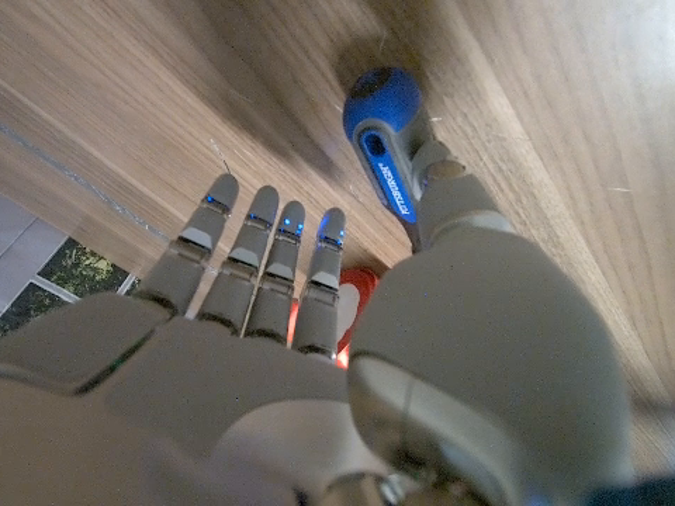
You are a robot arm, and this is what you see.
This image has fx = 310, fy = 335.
(1) Pick the nearer of the surface at (162, 70) and the surface at (280, 26). Format: JSON
Solution: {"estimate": "surface at (280, 26)"}
(2) Say how far the surface at (532, 30) is from the surface at (280, 26). I need it in m. A rough figure will do. Format: JSON
Solution: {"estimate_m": 0.10}
(3) Find the distance between the surface at (364, 160) and the camera. I need it in m. A rough figure will do. Format: JSON
Solution: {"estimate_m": 0.14}
